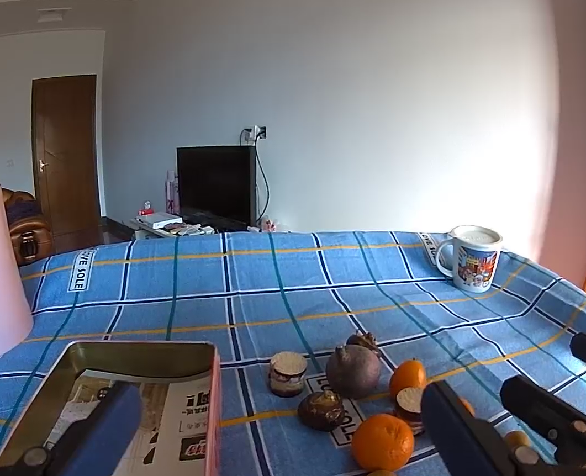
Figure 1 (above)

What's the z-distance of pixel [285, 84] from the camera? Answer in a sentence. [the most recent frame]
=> That's 1.67 meters.
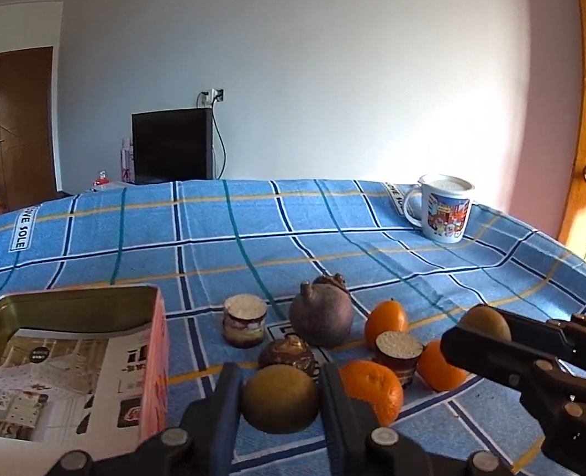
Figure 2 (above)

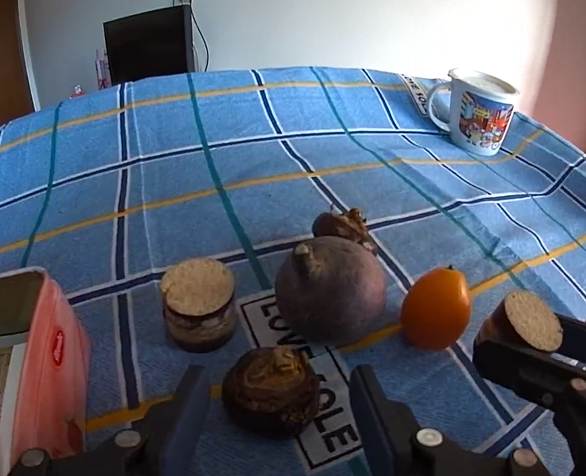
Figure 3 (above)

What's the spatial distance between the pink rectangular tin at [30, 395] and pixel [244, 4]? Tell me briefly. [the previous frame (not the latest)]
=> Around 1.87 meters.
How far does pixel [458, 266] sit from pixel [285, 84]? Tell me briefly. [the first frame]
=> Somewhere around 1.46 meters.
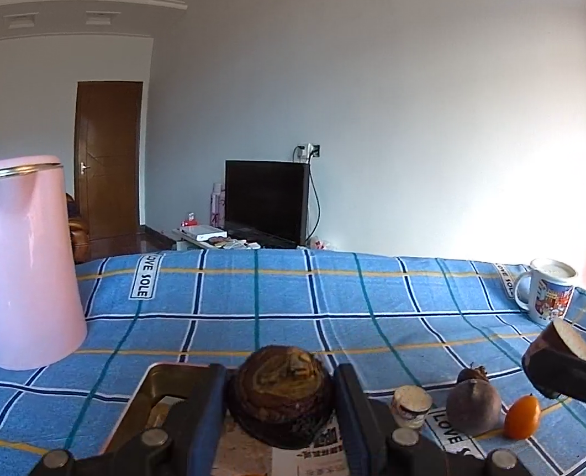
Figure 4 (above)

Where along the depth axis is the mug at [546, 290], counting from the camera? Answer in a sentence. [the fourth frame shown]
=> That's 0.43 meters.
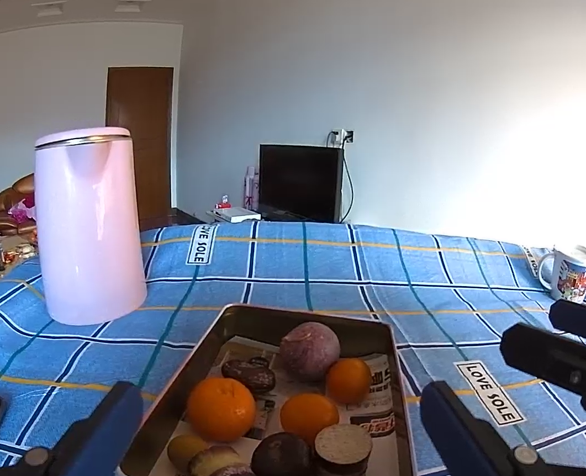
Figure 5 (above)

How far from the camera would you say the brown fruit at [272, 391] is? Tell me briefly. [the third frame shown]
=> 0.11 meters, roughly.
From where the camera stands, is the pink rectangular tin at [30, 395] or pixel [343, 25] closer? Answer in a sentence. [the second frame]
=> The pink rectangular tin at [30, 395] is in front.
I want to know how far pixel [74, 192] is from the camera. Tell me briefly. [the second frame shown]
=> Close to 3.32 meters.
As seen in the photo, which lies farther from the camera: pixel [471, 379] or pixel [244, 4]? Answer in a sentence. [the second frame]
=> Pixel [244, 4] is more distant.
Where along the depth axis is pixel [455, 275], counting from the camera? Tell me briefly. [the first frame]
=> Maybe 0.54 meters.
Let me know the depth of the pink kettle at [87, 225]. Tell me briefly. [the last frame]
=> Approximately 0.31 meters.
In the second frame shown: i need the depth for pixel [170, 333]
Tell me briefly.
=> 0.25 meters or so.
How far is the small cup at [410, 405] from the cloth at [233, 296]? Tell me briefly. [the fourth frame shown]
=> Somewhere around 0.27 meters.
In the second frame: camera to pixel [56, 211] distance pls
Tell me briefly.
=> Looks like 0.40 meters.
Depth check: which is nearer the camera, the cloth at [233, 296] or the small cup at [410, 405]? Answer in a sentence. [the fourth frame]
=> It's the small cup.
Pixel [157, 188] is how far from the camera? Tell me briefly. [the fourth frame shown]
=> Maybe 3.73 meters.
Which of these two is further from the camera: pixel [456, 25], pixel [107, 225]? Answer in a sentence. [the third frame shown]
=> Pixel [456, 25] is the more distant one.
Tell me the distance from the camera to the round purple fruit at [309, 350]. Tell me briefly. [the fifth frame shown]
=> Somewhere near 0.24 meters.
